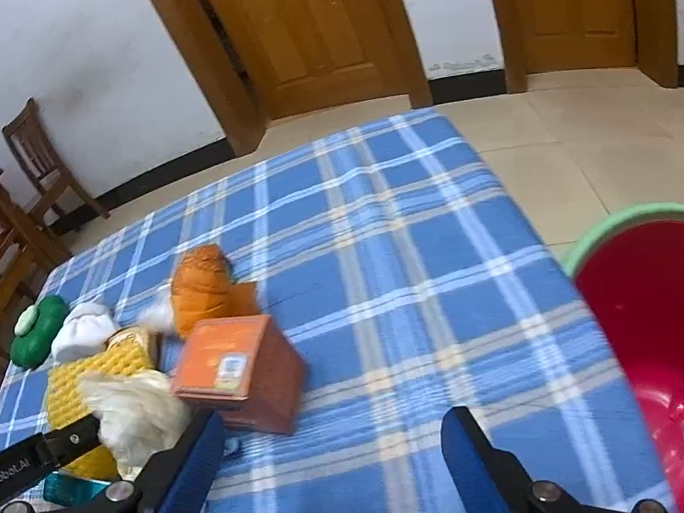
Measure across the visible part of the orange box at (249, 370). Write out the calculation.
Real span: about 6.5 cm
Opposite edges: (179, 359), (303, 379)
Span in pixels = sqrt((303 - 179)^2 + (379 - 359)^2) = 126 px
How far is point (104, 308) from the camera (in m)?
0.301
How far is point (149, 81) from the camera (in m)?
1.520
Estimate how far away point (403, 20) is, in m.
1.257
